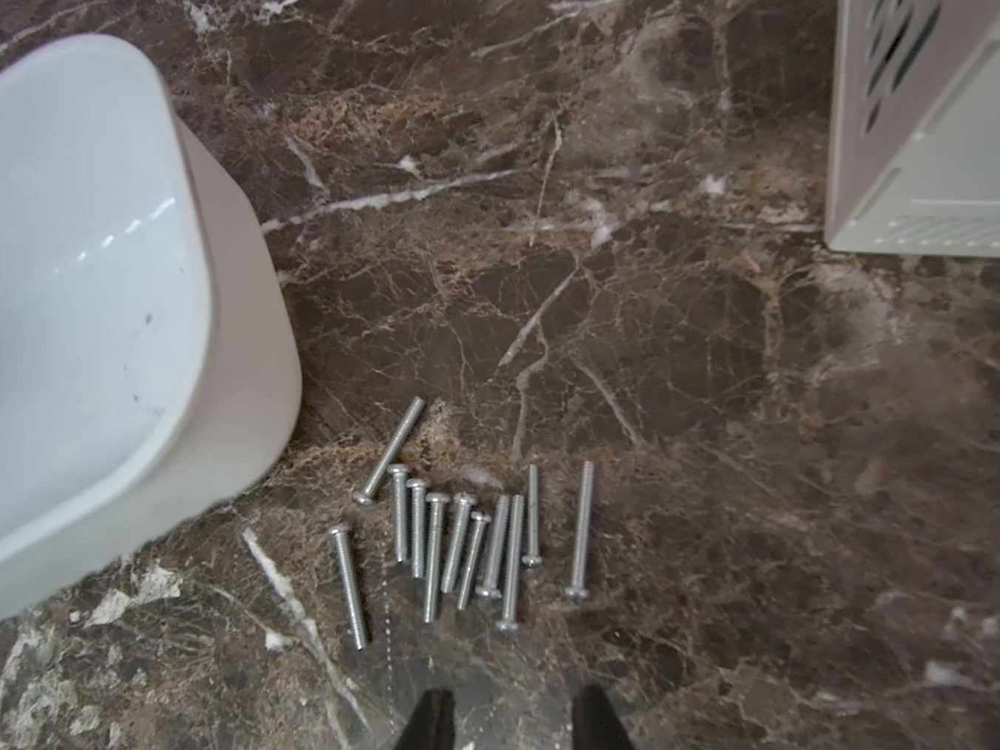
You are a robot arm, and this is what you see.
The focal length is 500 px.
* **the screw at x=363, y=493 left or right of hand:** left
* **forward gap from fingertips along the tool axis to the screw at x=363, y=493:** 0.096 meters
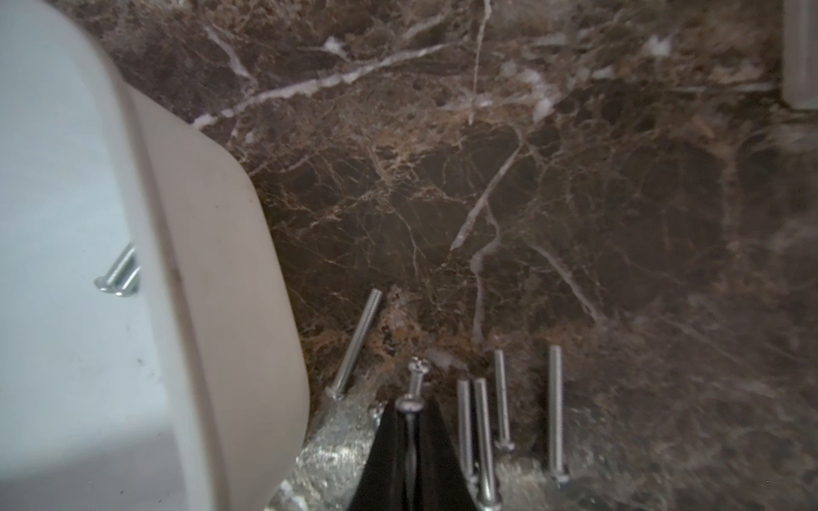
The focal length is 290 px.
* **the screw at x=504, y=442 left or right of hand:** right
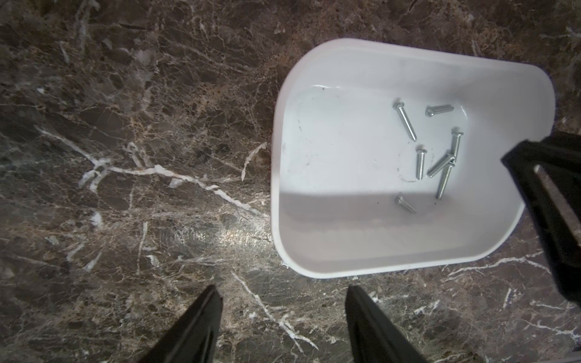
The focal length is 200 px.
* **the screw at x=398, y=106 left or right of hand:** right
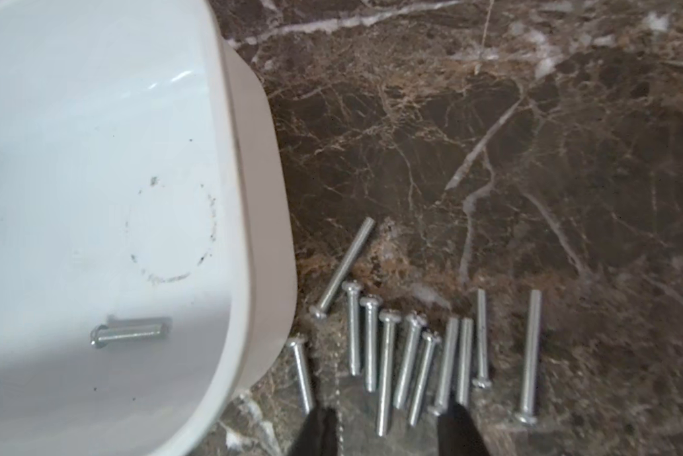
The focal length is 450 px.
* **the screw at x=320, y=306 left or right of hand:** left
